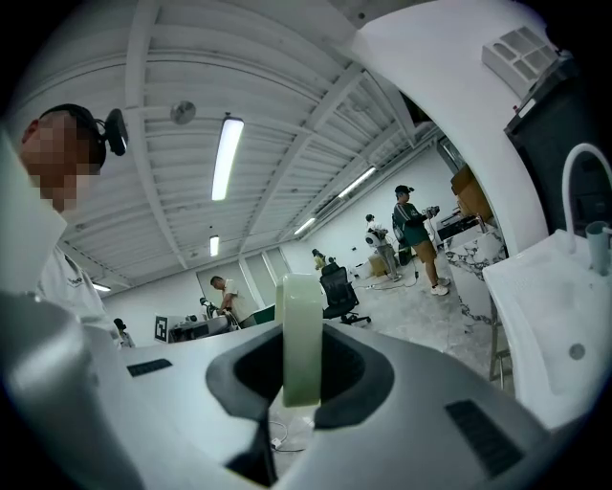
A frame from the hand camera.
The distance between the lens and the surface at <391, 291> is 2.56m.
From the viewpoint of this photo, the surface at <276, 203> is 3.37m away.
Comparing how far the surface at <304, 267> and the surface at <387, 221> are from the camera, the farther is the surface at <304, 267>.
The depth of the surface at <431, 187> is 2.88m.
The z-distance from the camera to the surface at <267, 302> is 4.86m.
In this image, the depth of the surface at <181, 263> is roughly 3.24m.
